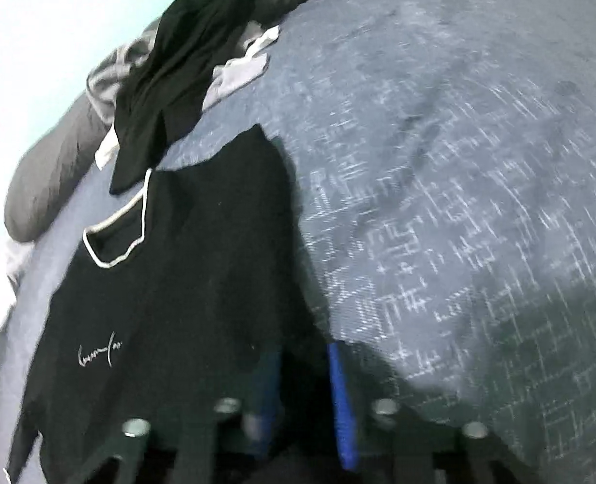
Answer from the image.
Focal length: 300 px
Can you tell if the point at (535, 416) is closer to the camera than the point at (183, 304)?
[A] Yes
[B] No
Answer:
A
Compare the depth of the point at (410, 45) and the point at (544, 311). Which is farther?
[A] the point at (410, 45)
[B] the point at (544, 311)
Answer:
A
From where this photo was taken, how far away is the point at (222, 156)?
[A] 9.2 inches
[B] 2.6 inches
[C] 4.9 inches
[D] 1.4 inches
Answer:
A
Estimate the camera's range to the point at (477, 46).
[A] 7.3 inches
[B] 20.1 inches
[C] 12.1 inches
[D] 33.3 inches
Answer:
A
What's the camera's distance to the point at (110, 465)?
[A] 3.9 inches
[B] 1.9 inches
Answer:
B
Estimate the true distance between the point at (410, 45) and the point at (544, 311).
[A] 10.2 inches
[B] 4.1 inches
[C] 16.0 inches
[D] 6.5 inches
Answer:
A
